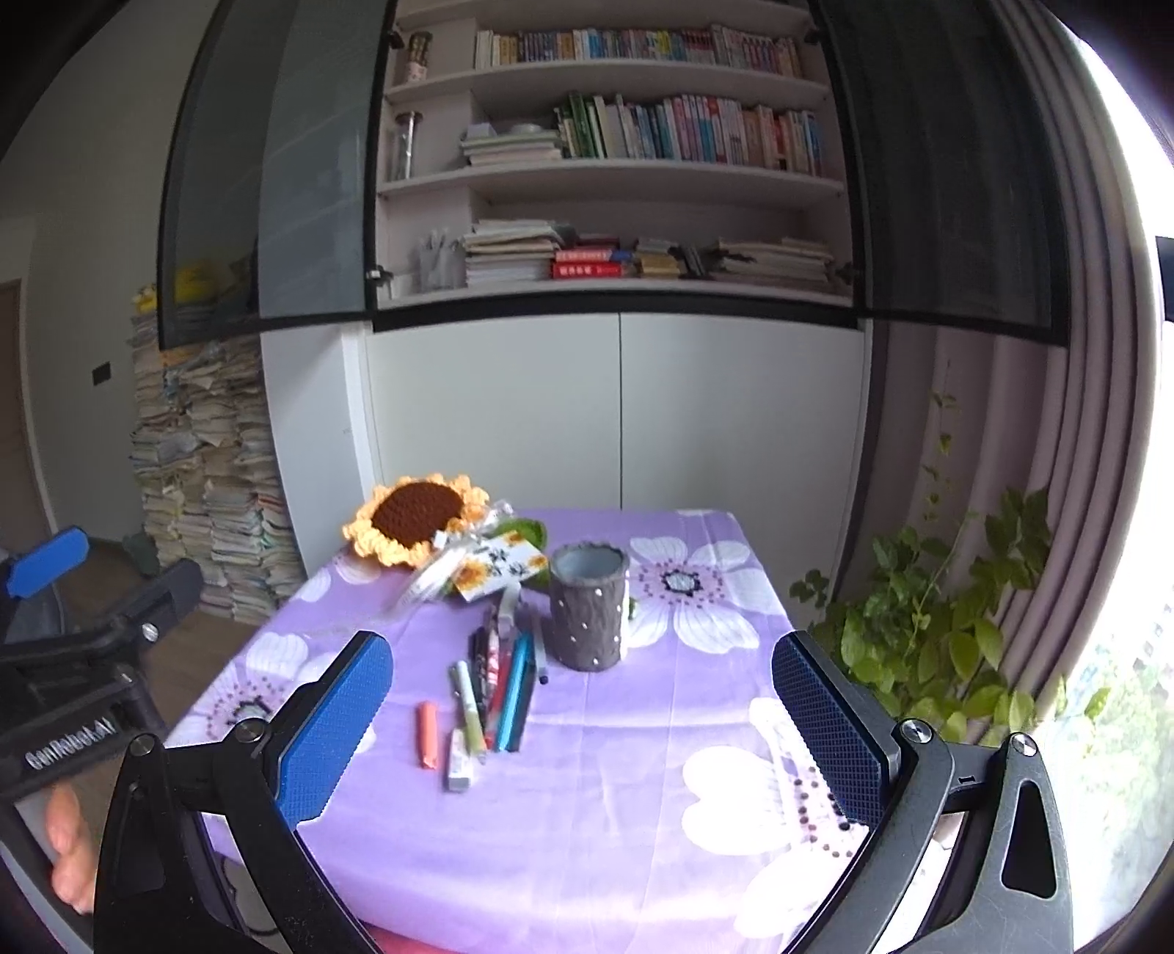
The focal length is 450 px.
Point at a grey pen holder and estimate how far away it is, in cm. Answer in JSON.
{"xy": [589, 606], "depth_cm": 35.8}
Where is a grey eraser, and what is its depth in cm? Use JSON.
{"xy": [461, 769], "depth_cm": 27.2}
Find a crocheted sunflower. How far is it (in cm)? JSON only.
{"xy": [419, 518], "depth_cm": 55.2}
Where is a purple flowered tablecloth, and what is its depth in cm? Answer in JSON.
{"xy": [624, 742], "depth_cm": 30.8}
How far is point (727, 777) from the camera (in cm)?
26.9
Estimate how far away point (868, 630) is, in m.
0.543
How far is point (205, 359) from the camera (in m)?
0.868
